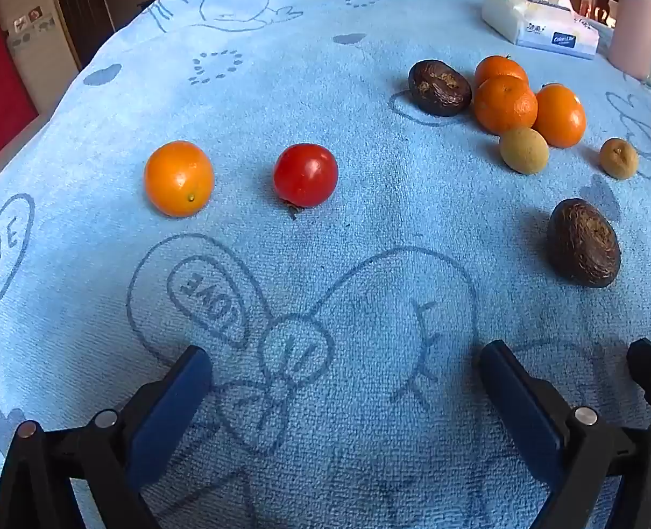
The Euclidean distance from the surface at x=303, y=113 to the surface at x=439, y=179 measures 10 centimeters.
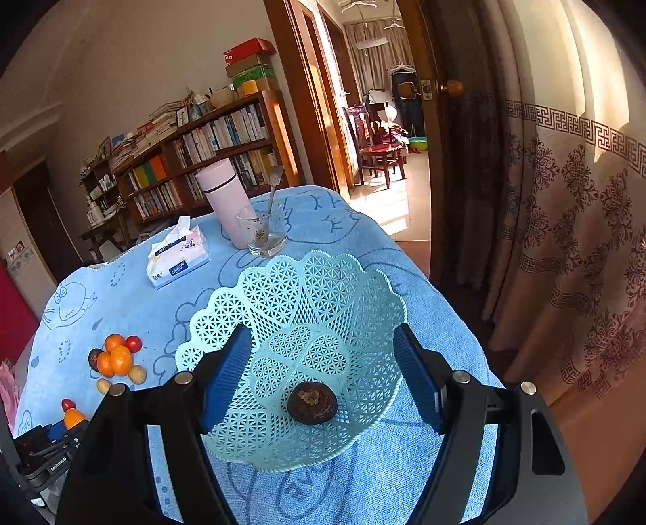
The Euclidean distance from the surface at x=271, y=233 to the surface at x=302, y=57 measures 123 centimeters.
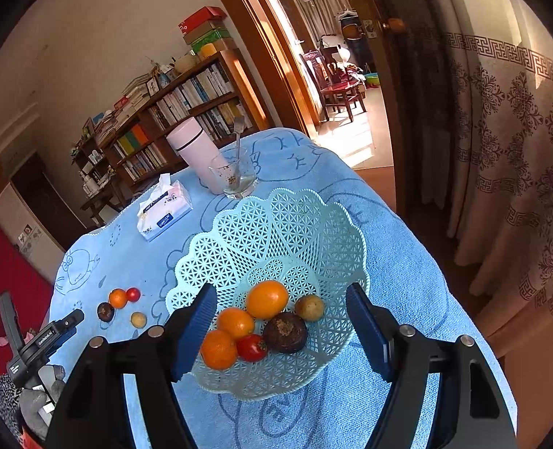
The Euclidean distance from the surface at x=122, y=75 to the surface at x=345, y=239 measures 197 centimeters.
